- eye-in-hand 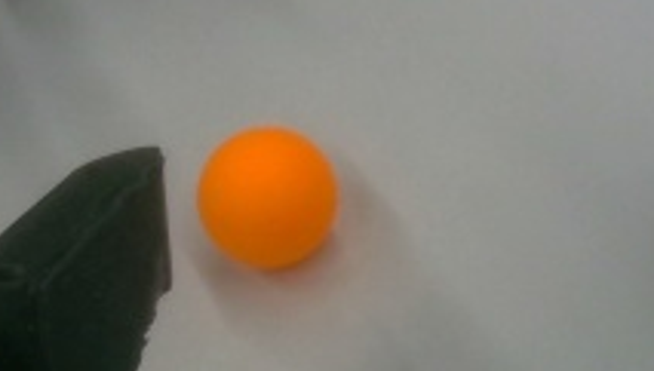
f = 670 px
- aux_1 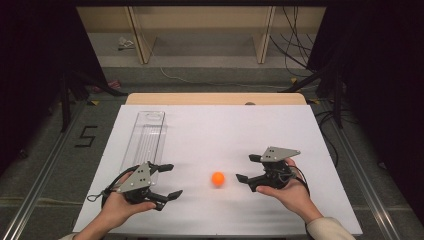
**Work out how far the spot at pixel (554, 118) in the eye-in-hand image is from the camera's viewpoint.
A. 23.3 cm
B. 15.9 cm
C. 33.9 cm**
A

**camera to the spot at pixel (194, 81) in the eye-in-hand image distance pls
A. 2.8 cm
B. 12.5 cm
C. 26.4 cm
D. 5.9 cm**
C

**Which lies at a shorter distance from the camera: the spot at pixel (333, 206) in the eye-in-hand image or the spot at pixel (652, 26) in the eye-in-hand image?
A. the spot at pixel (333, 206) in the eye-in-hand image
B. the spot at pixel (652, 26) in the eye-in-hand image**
A

